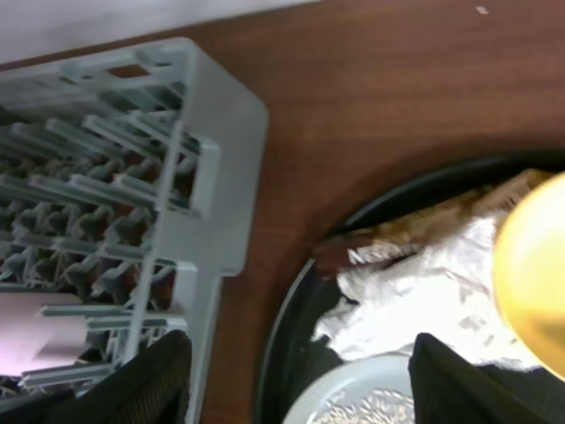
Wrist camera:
<question>Determine whether the round black tray @ <297, 359> is within 30 cm of the end-effector fingertips. Return a boolean.</question>
<answer>true</answer>
